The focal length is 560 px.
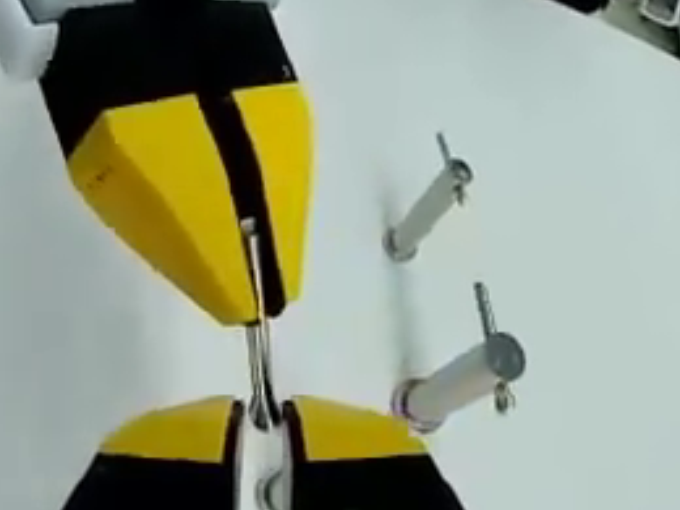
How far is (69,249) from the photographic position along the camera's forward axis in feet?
0.694

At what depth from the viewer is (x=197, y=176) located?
96 millimetres

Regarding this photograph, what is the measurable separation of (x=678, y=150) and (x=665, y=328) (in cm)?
24.5

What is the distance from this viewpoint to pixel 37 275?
200mm

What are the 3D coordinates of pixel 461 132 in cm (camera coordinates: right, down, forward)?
(8.1, -7.7, 35.2)

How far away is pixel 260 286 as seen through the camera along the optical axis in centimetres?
10.8

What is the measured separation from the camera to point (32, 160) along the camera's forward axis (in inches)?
8.82

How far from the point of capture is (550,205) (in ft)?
1.138

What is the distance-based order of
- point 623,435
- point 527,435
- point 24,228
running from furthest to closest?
point 623,435, point 527,435, point 24,228

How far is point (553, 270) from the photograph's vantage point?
316 mm

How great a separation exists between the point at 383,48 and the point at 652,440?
316 millimetres

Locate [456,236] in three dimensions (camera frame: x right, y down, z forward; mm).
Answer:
(64, -9, 300)

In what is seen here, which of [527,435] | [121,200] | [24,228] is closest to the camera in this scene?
[121,200]

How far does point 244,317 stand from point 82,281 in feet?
0.438

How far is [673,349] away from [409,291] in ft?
0.688

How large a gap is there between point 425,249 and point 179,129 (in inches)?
8.09

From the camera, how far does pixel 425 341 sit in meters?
0.257

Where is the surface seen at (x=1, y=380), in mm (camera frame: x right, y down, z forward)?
(-121, 52, 174)

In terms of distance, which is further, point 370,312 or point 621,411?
point 621,411

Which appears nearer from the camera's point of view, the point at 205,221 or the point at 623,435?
the point at 205,221

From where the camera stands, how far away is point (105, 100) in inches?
3.42

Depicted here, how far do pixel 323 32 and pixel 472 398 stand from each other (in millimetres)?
265

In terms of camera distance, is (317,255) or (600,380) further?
(600,380)
